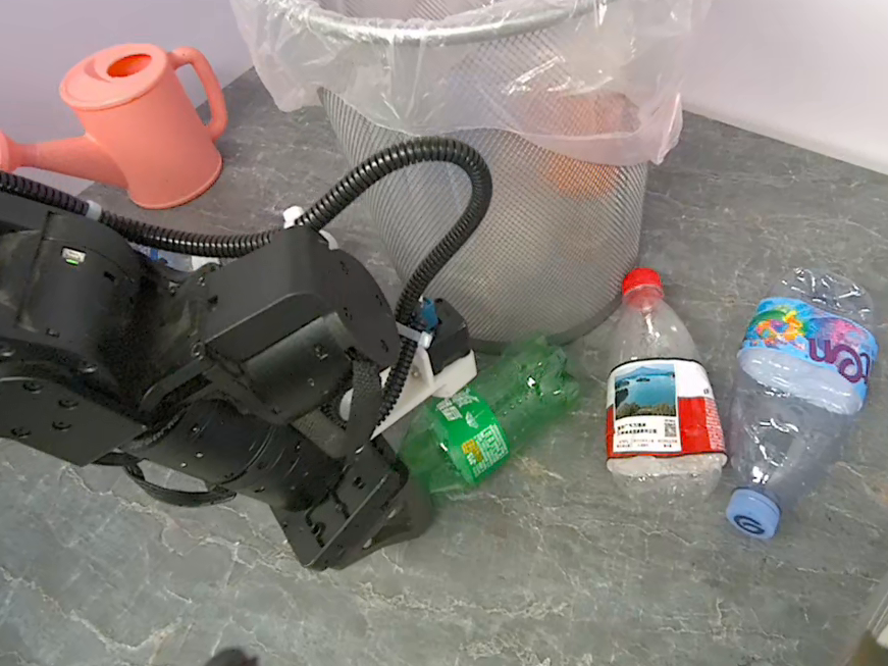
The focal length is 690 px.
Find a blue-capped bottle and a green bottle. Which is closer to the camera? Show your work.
Blue-capped bottle: at (811, 347), depth: about 48.3 cm
Green bottle: at (464, 436), depth: about 43.7 cm
Comparison: 43.7 < 48.3
Closer to the camera: green bottle
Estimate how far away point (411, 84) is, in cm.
32.2
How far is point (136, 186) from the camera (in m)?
0.663
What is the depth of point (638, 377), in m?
0.485
